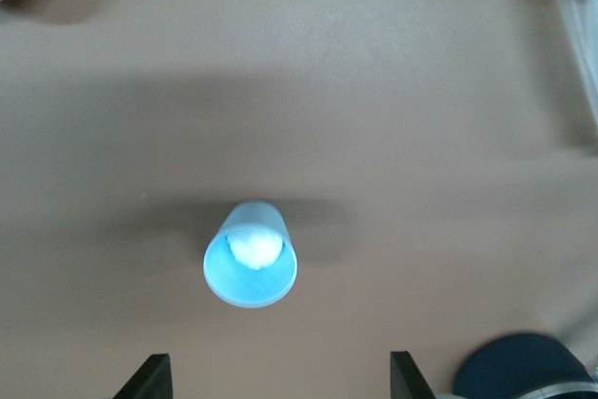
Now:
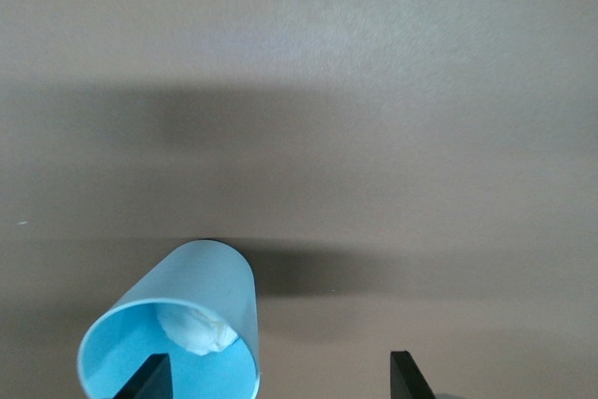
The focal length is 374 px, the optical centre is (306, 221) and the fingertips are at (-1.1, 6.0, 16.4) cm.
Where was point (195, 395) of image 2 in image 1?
[256, 284]
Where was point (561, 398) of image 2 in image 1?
[481, 298]
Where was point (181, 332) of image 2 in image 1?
[245, 253]
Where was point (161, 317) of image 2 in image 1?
[233, 247]
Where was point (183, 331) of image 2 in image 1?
[247, 250]
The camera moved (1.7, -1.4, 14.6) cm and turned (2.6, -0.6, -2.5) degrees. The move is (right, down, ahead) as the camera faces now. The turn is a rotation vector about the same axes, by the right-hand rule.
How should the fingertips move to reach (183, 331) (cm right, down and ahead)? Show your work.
Same point in image 1: (247, 250)
Lens distortion: small
With the camera's turn undone = (247, 250) rotated by (-2.6, 0.6, 2.5) degrees = (249, 265)
Shift in x = 249 - 183 = 66 px
Pixels from centre = 249 - 306 = -57 px
Depth = (focal length * move right - pixels from centre * move ahead) / shift = (374 * 1.7 - (-57) * 14.6) / 66 = (635.8 - (-832.2)) / 66 = 1468 / 66 = 22.2 cm
Right of the camera = (x - centre x) * depth / focal length = (183 - 306) * 22.2 / 374 = -7.3 cm
Down from the camera = (y - centre y) * depth / focal length = (331 - 221) * 22.2 / 374 = 6.5 cm
Offset = (right, down, depth) - fingertips = (-7.3, 6.5, 22.2) - (-1.1, 6.0, 16.4) = (-6.2, 0.5, 5.8) cm
Between the fingers? no
